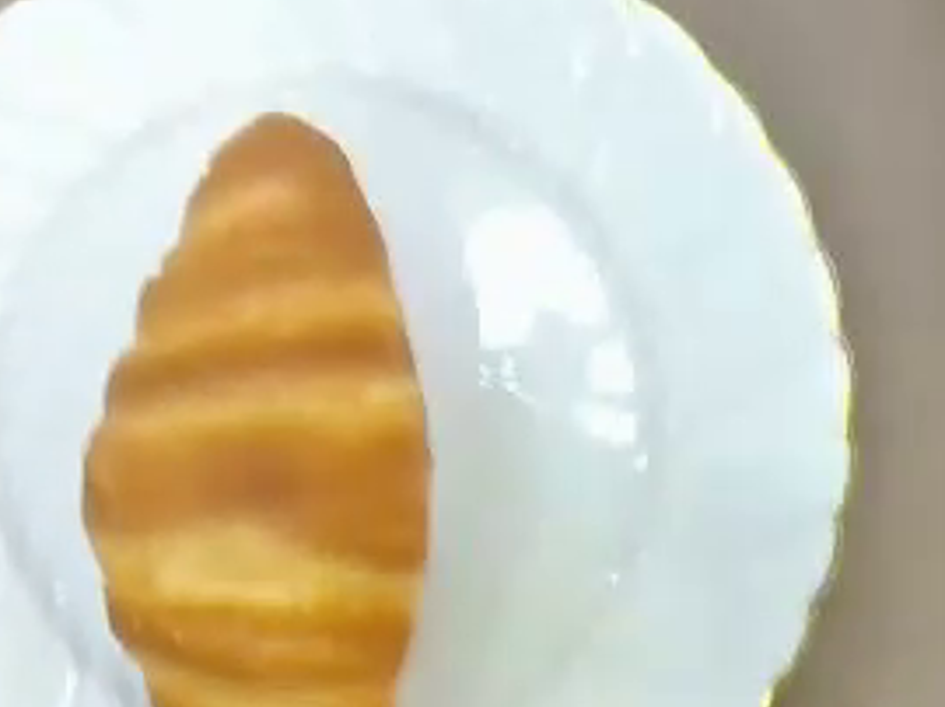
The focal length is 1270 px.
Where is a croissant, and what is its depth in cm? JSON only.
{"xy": [257, 477], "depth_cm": 22.2}
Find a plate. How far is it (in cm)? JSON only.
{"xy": [705, 253], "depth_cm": 25.4}
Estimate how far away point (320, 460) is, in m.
0.225
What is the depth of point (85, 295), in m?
0.267
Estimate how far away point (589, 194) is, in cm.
25.8
